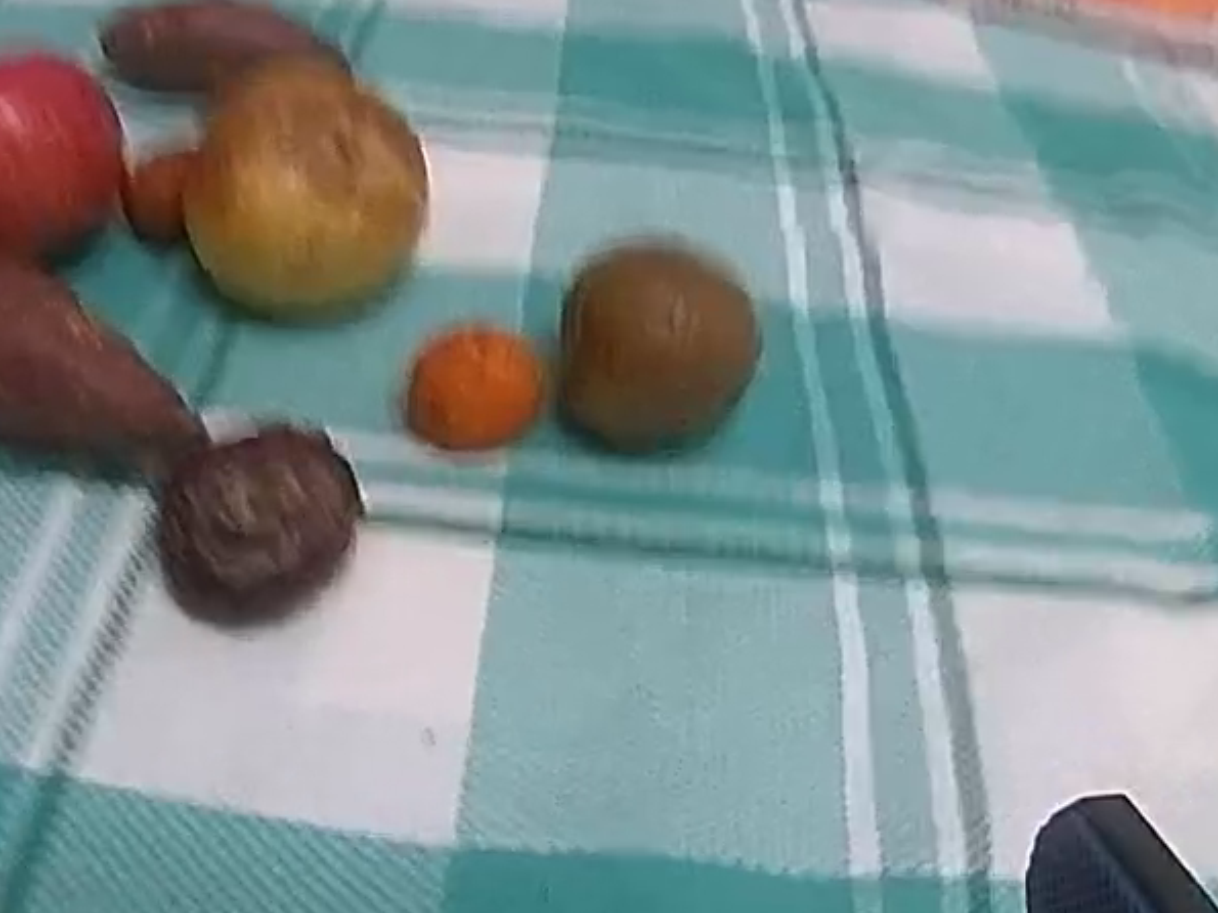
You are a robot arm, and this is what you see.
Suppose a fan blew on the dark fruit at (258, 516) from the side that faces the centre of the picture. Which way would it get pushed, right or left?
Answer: left
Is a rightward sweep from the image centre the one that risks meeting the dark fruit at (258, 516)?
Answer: no
